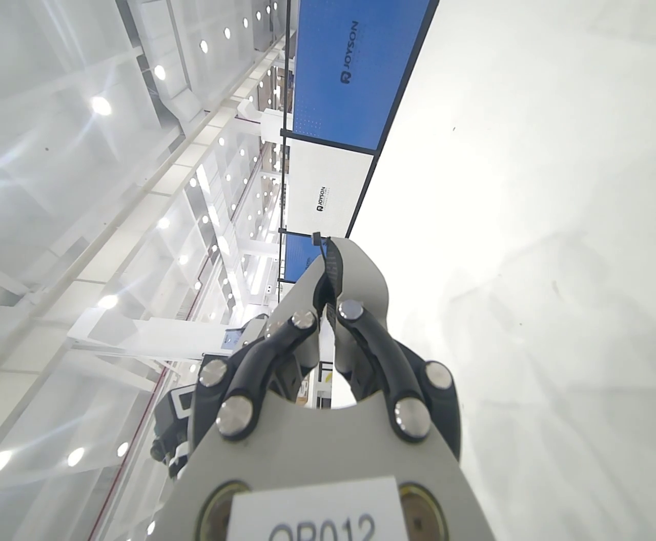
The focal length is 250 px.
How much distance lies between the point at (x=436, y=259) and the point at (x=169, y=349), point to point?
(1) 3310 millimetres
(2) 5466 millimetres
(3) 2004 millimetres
(2) 5466 millimetres
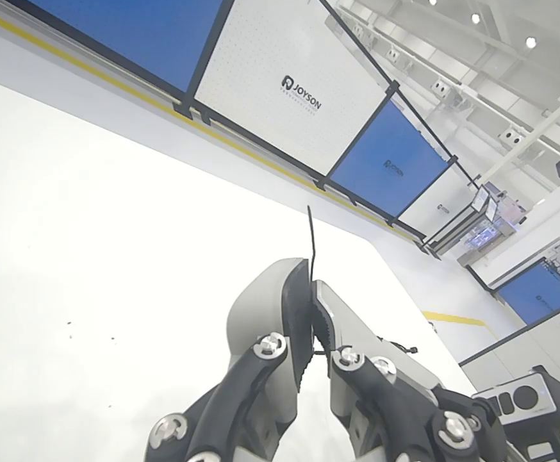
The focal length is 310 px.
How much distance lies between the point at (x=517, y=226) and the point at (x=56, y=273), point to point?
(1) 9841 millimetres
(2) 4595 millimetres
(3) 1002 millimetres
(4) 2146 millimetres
(2) 4595 millimetres
